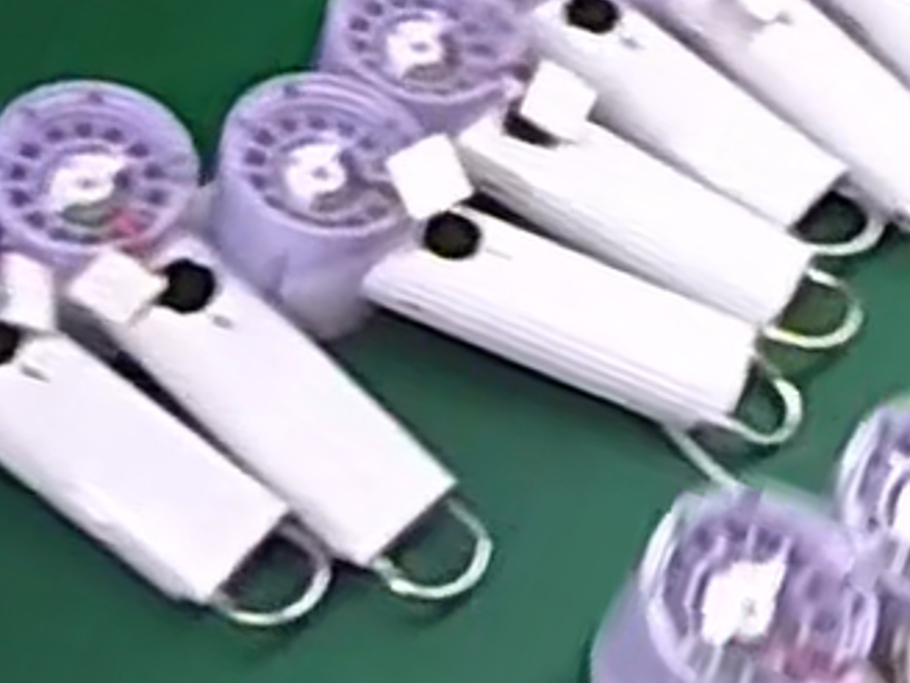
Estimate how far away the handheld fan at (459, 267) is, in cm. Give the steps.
Endpoints: (234, 106), (769, 447)
Physical span: about 20.1 cm
Span in the image = sqrt((769 - 234)^2 + (447 - 106)^2) = 634 px
Focal length: about 1990 px
Depth = focal length * physical span / span in the image = 1990 * 20.1 / 634 = 63.1 cm
